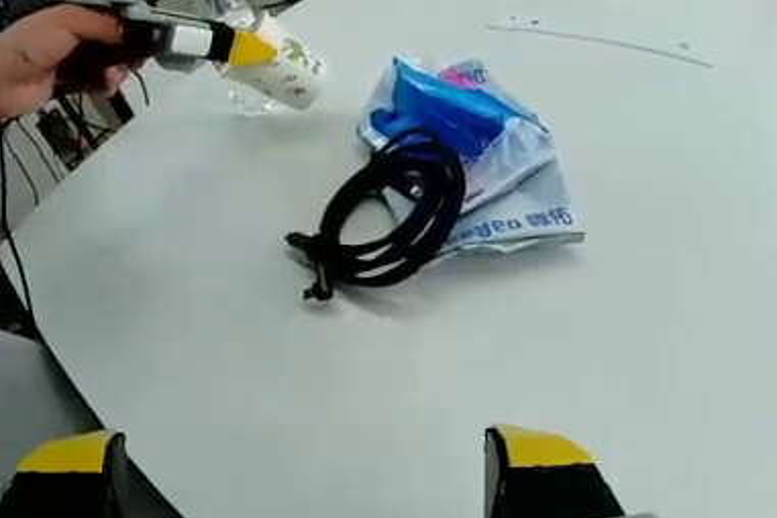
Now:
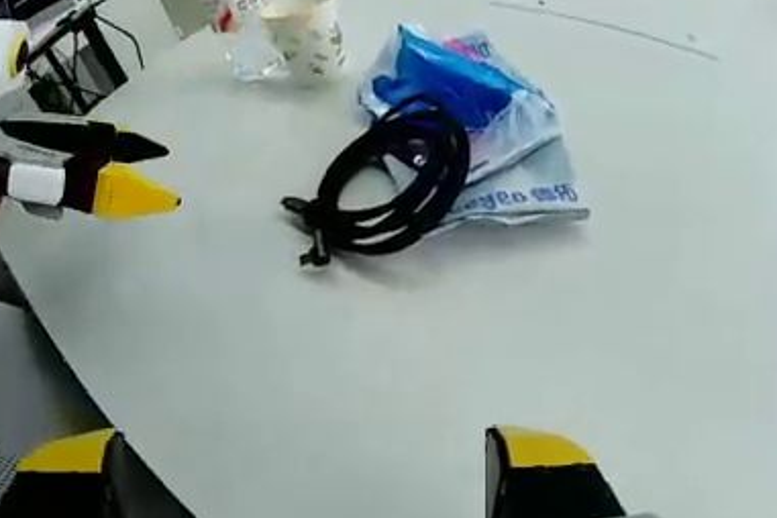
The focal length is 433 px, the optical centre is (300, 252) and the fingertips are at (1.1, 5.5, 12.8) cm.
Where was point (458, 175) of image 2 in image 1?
[453, 205]
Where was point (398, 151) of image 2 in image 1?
[397, 184]
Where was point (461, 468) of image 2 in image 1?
[461, 485]
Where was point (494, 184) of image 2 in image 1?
[489, 212]
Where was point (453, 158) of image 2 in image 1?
[449, 188]
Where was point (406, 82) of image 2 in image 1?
[403, 114]
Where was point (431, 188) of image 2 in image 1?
[428, 219]
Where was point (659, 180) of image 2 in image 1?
[655, 194]
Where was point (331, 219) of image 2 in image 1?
[333, 253]
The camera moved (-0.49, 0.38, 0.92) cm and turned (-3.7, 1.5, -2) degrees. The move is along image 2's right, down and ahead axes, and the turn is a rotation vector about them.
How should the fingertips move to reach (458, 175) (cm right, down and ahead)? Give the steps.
In image 1: (453, 205)
Lens distortion: too large to triangulate
Depth by eye: about 21.1 cm
Right of the camera: about 8.1 cm
Down from the camera: about -4.0 cm
From the fingertips = (right, down, depth) - fingertips = (8.1, -4.0, 21.1) - (1.1, 5.5, 12.8) = (7.0, -9.5, 8.3) cm
Would closing now pinch that exact spot? no
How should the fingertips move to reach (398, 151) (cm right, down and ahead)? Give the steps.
In image 1: (397, 184)
Lens distortion: too large to triangulate
Depth by eye: about 26.9 cm
Right of the camera: about 6.3 cm
Down from the camera: about -6.5 cm
From the fingertips = (right, down, depth) - fingertips = (6.3, -6.5, 26.9) - (1.1, 5.5, 12.8) = (5.2, -12.0, 14.1) cm
Would closing now pinch that exact spot? no
